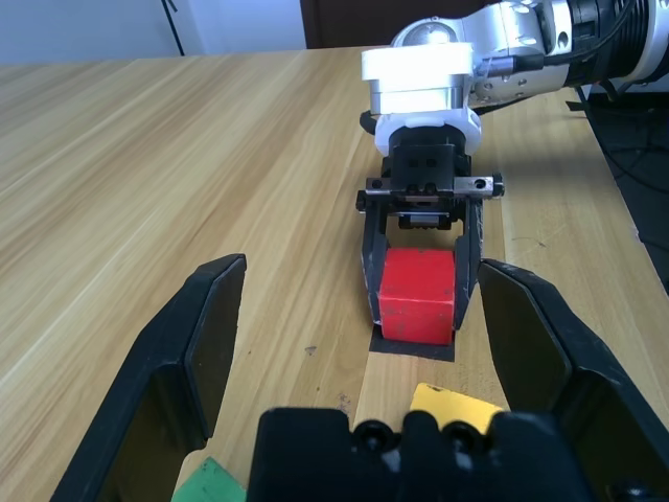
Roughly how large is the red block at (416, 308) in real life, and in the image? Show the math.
Physical size: about 5.2 cm
Endpoints: (414, 341), (420, 249)
Size in the image = sqrt((420 - 414)^2 + (341 - 249)^2) = 92 px
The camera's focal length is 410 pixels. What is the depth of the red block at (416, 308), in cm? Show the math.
Distance = focal length * physical size / size in the image = 410 * 5.2 / 92 = 23.2 cm
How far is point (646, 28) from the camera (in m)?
0.239
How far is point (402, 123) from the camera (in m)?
0.232
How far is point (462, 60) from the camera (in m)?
0.181
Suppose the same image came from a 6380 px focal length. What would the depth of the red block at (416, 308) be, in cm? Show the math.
Distance = focal length * physical size / size in the image = 6380 * 5.2 / 92 = 360.6 cm
